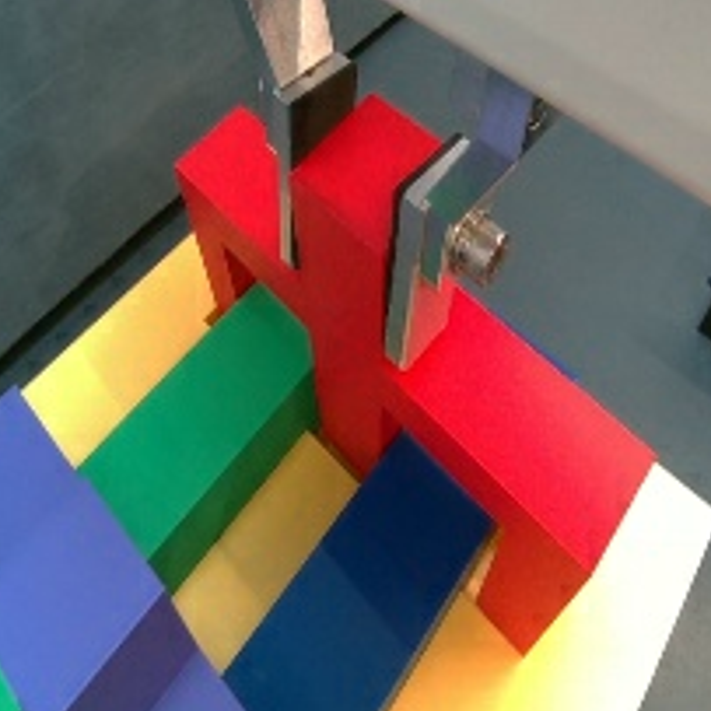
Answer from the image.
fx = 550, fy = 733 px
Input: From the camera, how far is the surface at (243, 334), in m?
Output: 0.202
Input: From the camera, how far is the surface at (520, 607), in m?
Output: 0.160
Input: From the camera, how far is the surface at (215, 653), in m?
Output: 0.177
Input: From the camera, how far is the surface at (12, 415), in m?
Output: 0.166
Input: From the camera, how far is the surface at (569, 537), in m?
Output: 0.126
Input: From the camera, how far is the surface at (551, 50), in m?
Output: 0.069
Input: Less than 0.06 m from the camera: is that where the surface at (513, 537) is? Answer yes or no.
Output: no
